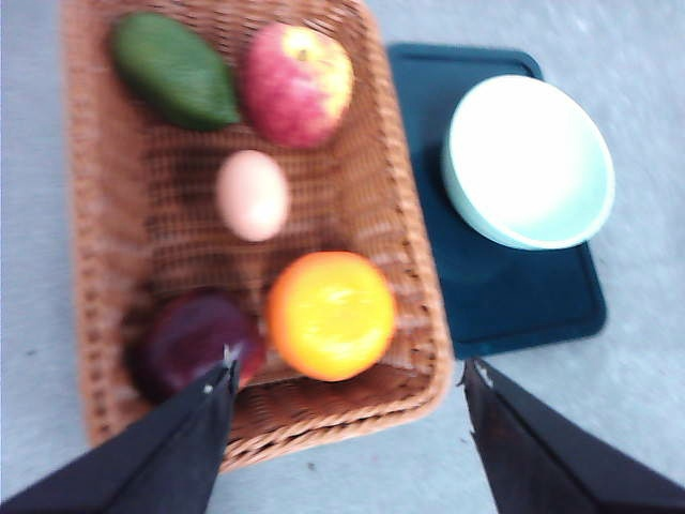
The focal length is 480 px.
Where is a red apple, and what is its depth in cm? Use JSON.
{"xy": [298, 77], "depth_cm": 29.3}
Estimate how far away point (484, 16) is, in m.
0.473
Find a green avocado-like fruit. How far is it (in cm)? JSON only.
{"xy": [165, 61], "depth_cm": 28.9}
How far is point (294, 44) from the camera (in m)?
0.302
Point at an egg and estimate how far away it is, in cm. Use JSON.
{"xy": [253, 197], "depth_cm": 29.9}
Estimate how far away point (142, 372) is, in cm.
25.3
